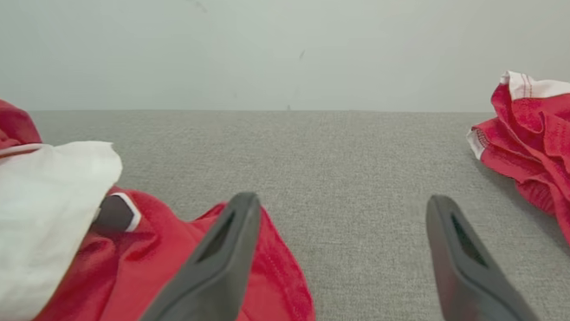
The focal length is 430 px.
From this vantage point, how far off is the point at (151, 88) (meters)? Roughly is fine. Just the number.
0.76

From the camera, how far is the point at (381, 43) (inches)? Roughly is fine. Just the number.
26

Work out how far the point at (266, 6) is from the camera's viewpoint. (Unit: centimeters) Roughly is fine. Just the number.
66

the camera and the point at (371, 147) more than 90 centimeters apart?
No

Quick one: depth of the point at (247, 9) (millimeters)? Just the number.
668

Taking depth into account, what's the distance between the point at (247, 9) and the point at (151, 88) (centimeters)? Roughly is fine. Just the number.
22

